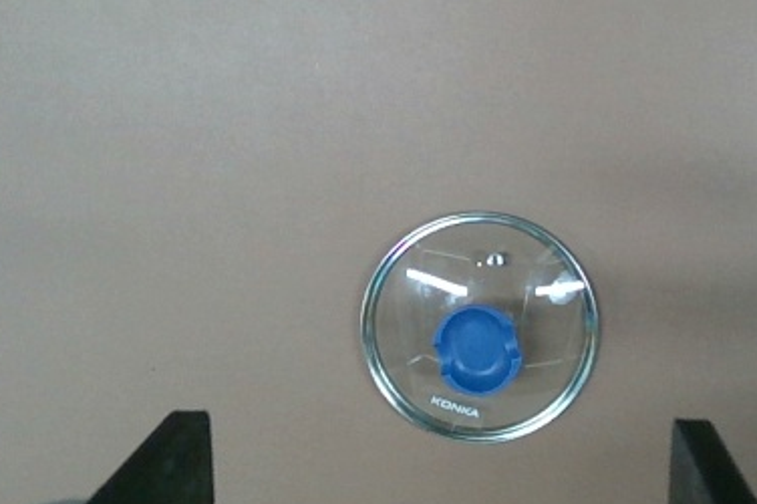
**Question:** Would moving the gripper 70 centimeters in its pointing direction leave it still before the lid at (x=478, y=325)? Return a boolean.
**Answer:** false

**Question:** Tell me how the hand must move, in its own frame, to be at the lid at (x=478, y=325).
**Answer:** 0.1 centimeters right / 7.5 centimeters down / 35.5 centimeters forward

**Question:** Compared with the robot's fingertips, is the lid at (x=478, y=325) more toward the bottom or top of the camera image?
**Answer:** top

